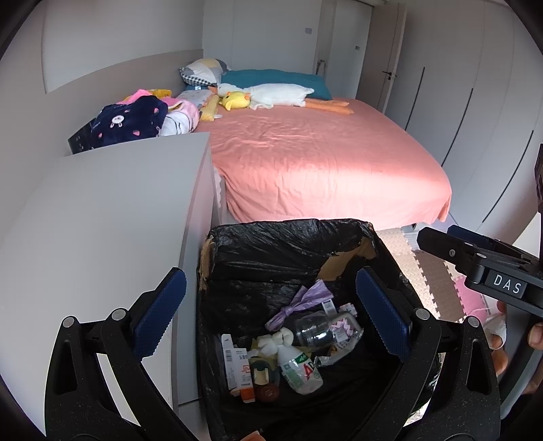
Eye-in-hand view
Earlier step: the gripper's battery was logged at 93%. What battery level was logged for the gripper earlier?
93%
How far does the camera sit from the point seen at (346,327)? Report lengths in m. Roughly is fine. Answer in a sentence.
The depth of the point seen at (346,327) is 0.39 m.
Range to the pink sheet seen at (316,159)? Report lengths in m. Roughly is fine. Answer in a sentence.
The depth of the pink sheet seen at (316,159) is 0.93 m.
How far from the camera would you say the white cabinet seen at (102,217) is? Report lengths in m. Roughly is fine. Answer in a sentence.
In this image, the depth of the white cabinet seen at (102,217) is roughly 0.24 m.
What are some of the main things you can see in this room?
A bed, pillows, folded cloth, a lined bin, a white surface, a door and a gripper.
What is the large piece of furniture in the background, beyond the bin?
A bed
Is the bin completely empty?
No, it has items inside.
Compare the knotted purple bag seen at (302,302) with the spot at (192,218): which one is closer to the camera? Answer in a sentence.
Weighing the knotted purple bag seen at (302,302) against the spot at (192,218) for camera distance, the nearer is the spot at (192,218).
